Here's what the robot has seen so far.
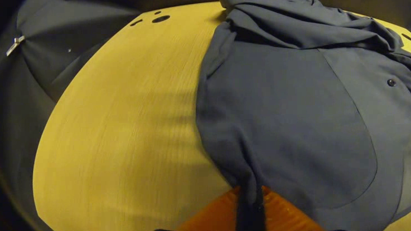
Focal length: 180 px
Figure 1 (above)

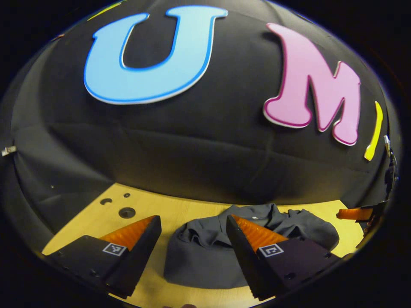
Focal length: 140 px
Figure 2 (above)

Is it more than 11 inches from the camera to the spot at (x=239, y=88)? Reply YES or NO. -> NO
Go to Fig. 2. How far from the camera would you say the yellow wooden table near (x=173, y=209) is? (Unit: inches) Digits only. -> 14.7
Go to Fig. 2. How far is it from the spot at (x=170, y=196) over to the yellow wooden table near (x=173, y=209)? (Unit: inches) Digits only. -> 2.7
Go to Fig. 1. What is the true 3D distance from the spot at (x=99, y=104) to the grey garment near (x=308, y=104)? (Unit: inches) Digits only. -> 11.8
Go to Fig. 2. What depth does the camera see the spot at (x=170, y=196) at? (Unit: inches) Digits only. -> 16.9
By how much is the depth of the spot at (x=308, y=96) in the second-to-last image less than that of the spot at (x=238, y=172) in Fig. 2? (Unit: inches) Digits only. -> 5.4
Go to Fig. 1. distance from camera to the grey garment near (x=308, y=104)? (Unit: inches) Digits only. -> 6.9
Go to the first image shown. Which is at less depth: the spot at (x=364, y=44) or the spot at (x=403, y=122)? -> spot at (x=403, y=122)
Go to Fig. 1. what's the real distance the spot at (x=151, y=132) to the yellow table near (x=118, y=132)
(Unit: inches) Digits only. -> 2.0
